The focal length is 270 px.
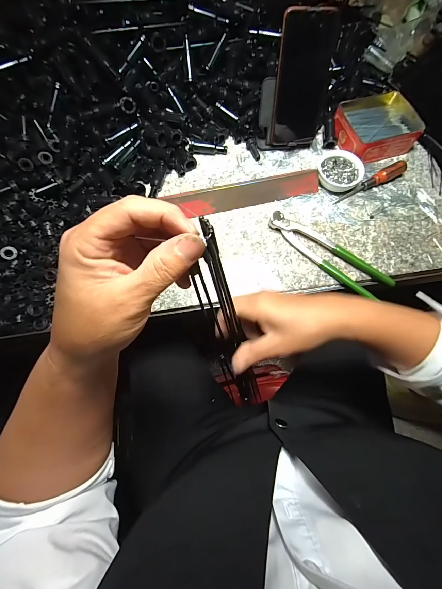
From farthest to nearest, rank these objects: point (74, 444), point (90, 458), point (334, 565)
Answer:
1. point (90, 458)
2. point (74, 444)
3. point (334, 565)

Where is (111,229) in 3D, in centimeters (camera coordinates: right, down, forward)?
(-5.9, -3.7, 14.9)

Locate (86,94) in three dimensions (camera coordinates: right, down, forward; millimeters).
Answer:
(-213, -323, 420)

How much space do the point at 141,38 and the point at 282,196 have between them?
333 mm

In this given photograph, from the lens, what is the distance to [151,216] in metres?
0.149

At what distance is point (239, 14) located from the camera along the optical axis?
407 mm

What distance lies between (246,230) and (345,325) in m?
0.217

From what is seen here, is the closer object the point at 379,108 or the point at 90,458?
the point at 90,458

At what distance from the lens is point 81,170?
1.381ft

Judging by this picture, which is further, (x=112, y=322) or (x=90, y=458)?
(x=90, y=458)

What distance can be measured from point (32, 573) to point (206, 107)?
578 millimetres

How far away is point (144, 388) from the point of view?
516 mm

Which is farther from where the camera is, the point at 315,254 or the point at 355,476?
the point at 315,254

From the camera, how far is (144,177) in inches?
17.14

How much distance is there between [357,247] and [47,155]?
0.492 metres

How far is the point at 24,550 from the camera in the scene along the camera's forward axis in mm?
208

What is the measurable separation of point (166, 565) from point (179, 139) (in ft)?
1.650

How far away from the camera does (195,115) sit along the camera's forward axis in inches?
17.84

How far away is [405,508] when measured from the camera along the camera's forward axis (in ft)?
0.638

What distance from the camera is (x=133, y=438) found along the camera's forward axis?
0.487 m

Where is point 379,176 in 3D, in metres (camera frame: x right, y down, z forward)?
(0.261, -0.197, 0.424)

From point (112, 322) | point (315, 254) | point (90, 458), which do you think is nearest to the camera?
point (112, 322)

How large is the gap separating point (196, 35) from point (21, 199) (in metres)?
0.380
